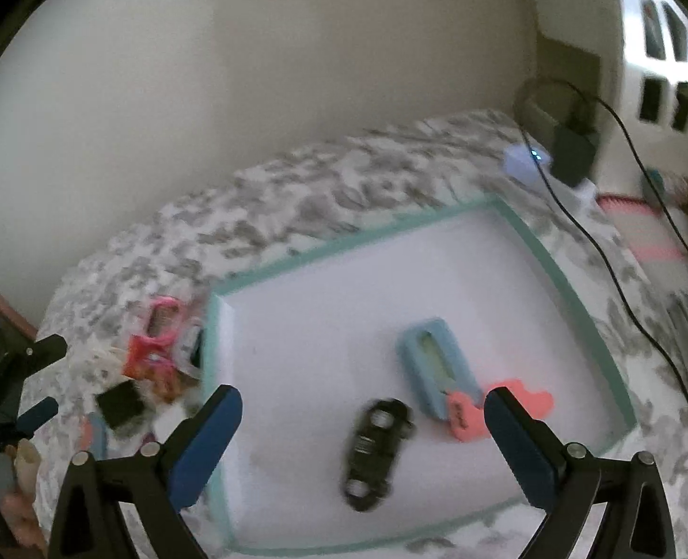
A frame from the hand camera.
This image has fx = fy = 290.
camera-to-spot at [420, 328] distance - 7.8 inches
camera-to-spot at [563, 236] distance - 9.1 inches
line length the spot at [500, 465] to the spot at [274, 213] - 14.1 inches
lens-to-spot at [500, 465] distance - 5.5 inches
larger camera distance the spot at [474, 367] or the spot at [274, 213] - The spot at [274, 213]
the spot at [245, 378] depth value - 9.2 inches
